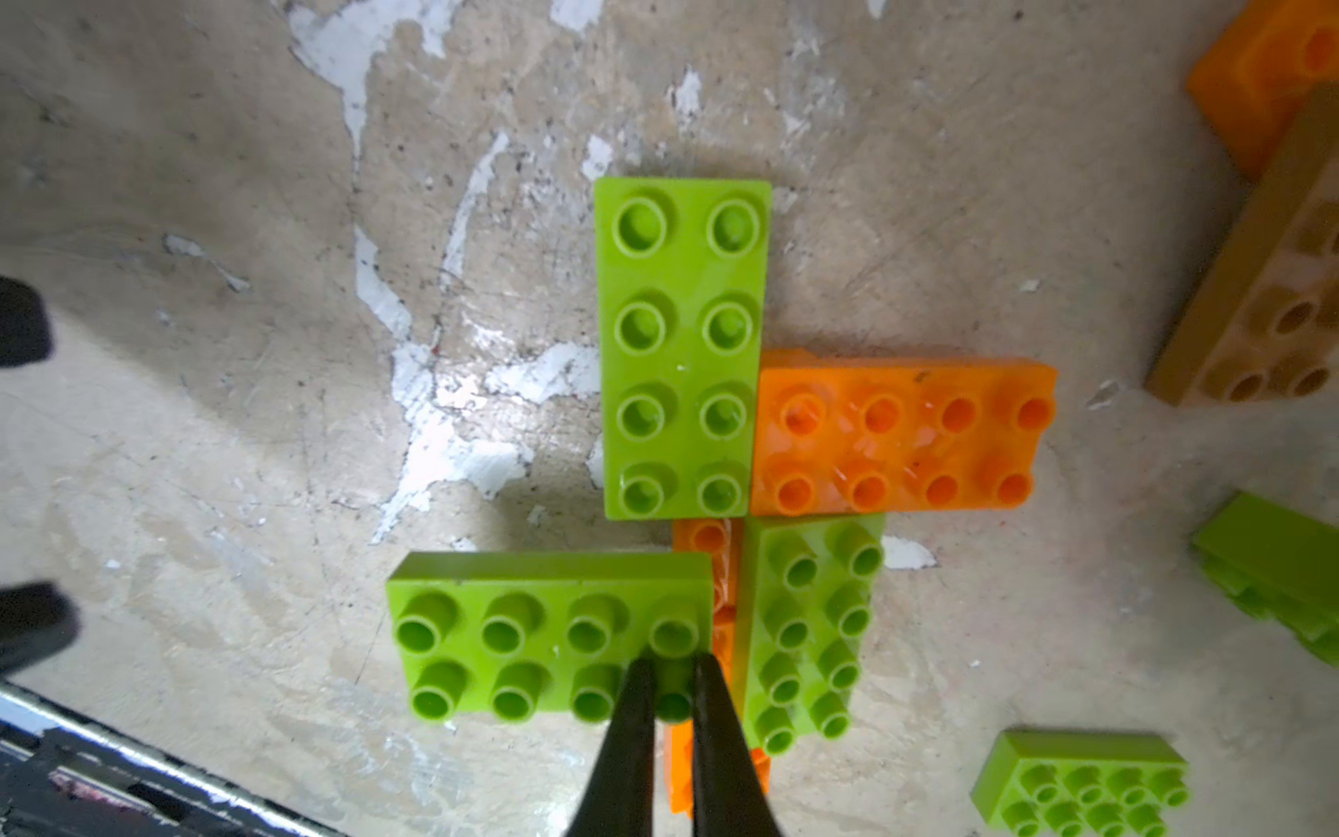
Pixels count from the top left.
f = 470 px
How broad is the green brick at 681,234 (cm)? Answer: around 3.1 cm
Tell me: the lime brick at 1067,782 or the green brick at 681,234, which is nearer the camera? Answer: the green brick
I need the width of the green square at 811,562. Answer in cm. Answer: around 2.9 cm
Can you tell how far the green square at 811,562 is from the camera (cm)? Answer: around 10.3 cm
